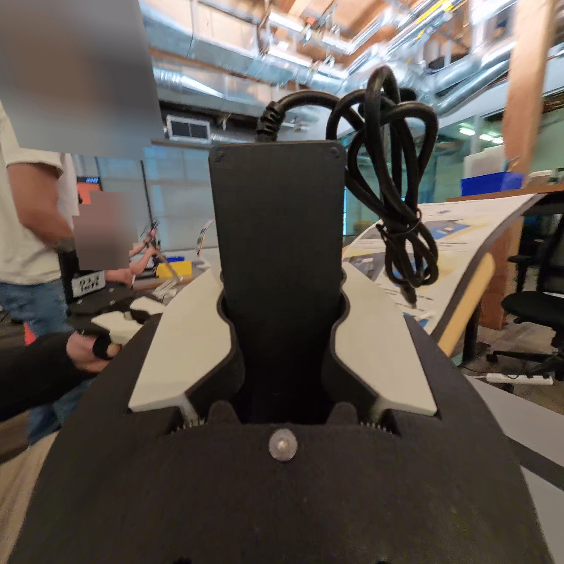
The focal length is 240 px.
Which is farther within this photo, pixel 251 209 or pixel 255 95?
pixel 255 95

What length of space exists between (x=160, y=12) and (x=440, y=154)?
16.941ft

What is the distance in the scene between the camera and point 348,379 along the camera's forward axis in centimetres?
6.7

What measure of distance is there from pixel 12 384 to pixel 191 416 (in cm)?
48.7

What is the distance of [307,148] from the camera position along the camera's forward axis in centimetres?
7.7

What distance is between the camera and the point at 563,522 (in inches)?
11.20

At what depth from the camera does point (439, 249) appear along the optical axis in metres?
0.431

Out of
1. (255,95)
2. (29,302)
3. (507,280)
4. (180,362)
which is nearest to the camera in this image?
(180,362)

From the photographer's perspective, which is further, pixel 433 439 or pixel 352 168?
pixel 352 168

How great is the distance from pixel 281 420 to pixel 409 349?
0.064m

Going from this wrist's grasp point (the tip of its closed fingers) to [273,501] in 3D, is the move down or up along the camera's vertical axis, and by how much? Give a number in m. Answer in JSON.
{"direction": "down", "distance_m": 0.049}

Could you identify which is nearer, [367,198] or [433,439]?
[433,439]

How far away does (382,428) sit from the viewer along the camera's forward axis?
63 millimetres

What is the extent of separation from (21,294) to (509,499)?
49.12 inches

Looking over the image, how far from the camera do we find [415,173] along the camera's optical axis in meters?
0.097

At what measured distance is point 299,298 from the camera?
9.2 centimetres

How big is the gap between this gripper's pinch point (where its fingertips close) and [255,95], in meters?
4.028

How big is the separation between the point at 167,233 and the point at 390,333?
5.473 m

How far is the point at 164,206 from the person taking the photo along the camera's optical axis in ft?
15.692

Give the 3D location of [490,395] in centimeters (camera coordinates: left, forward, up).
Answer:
(-44.0, 49.9, -23.9)

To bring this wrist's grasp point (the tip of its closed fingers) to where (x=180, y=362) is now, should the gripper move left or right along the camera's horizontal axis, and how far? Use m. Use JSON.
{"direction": "left", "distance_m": 0.031}

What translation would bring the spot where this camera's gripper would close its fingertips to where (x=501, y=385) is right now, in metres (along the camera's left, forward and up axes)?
(-1.346, 1.310, -0.646)

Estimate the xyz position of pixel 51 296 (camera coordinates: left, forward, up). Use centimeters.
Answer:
(85.1, 87.4, -5.3)

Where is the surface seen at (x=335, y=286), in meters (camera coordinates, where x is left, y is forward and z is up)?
(-0.020, 0.091, -0.002)

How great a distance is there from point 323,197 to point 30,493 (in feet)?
1.948

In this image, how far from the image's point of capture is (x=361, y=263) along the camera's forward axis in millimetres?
550

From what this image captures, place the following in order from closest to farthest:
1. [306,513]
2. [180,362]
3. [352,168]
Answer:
[306,513] < [180,362] < [352,168]
